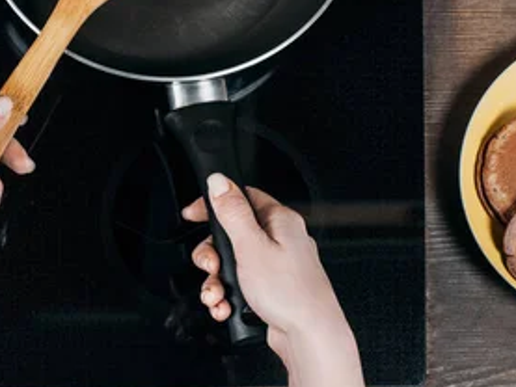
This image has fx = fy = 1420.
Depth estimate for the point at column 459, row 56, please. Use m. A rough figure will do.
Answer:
1.00 m
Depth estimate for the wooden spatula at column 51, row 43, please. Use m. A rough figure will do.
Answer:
0.91 m
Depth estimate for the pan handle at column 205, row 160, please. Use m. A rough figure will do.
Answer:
0.92 m
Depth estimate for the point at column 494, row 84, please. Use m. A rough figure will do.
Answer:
0.96 m
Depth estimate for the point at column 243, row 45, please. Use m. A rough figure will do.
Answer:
0.98 m
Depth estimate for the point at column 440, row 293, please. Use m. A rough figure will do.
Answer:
0.99 m
